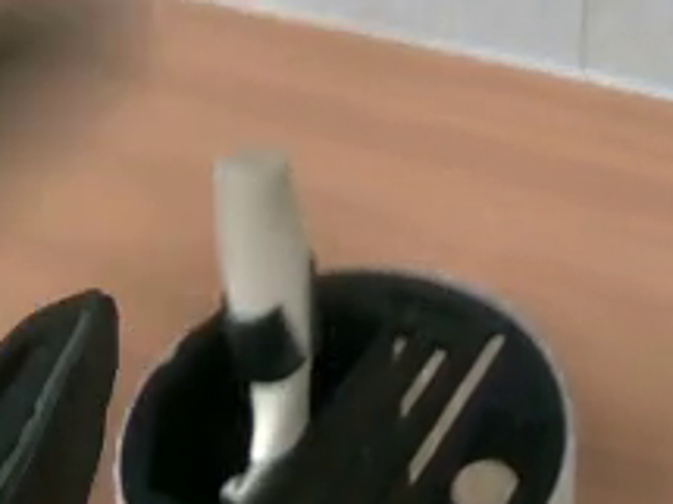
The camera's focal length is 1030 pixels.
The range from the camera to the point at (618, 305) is 63.4 cm.
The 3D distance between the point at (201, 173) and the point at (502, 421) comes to 51.6 cm.
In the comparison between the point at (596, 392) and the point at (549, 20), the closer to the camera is the point at (596, 392).
